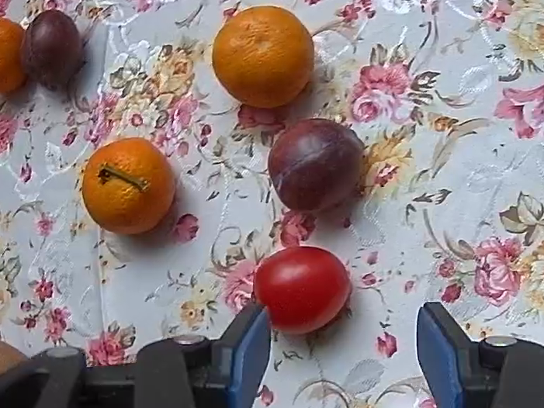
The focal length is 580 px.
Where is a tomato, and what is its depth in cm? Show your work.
Pixel: (303, 288)
Edge pixels: (279, 250), (327, 324)
Span in the image = sqrt((327 - 279)^2 + (324 - 250)^2) = 88 px
Actual span: about 3.3 cm
Distance from the camera = focal length * actual span / span in the image = 580 * 3.3 / 88 = 21.8 cm
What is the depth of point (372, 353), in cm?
22.3
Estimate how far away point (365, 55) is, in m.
0.244
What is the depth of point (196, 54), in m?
0.260
